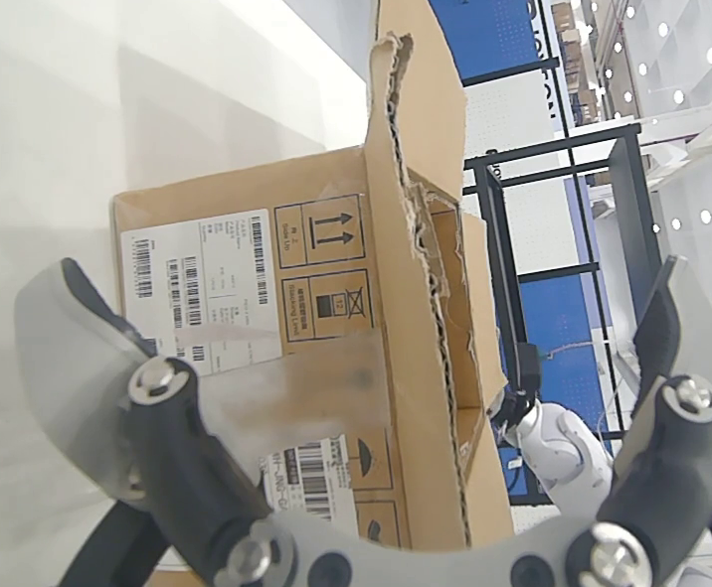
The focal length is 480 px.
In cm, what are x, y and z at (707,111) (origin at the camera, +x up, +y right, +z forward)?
(181.2, 352.1, 410.1)

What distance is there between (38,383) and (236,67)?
40.3 centimetres

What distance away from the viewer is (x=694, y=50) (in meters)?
4.208

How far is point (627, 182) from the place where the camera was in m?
0.953

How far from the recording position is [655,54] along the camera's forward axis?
4.385 meters

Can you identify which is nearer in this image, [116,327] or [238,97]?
[116,327]

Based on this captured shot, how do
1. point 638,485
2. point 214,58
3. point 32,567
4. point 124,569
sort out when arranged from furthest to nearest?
1. point 214,58
2. point 32,567
3. point 124,569
4. point 638,485

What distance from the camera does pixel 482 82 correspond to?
121.20 inches

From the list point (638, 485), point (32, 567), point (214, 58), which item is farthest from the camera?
point (214, 58)

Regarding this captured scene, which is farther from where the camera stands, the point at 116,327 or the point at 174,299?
the point at 174,299

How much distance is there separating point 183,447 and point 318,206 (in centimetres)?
17.8

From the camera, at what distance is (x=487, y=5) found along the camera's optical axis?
2.983m

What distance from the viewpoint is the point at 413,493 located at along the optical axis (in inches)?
9.13

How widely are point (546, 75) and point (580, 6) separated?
2.478 meters

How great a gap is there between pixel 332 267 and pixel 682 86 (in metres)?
5.786

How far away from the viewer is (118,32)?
308 millimetres

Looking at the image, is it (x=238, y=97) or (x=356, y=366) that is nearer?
(x=356, y=366)

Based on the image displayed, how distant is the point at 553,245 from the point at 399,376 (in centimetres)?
302.3

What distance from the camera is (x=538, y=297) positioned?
299.3cm

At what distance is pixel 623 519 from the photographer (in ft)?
0.213

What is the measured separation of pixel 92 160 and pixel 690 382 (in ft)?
1.005

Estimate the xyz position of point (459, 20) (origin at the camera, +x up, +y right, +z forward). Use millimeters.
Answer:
(1905, 703, 3069)

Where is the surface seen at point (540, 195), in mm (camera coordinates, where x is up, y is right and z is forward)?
(636, 1197, 2938)
